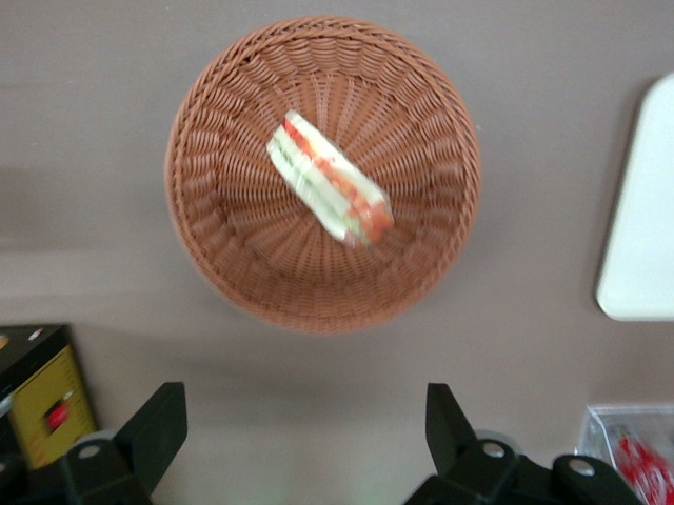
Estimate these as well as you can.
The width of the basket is 11.3 inches.
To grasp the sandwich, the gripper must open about 2.0 inches.
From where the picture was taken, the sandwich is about 13.1 inches away.
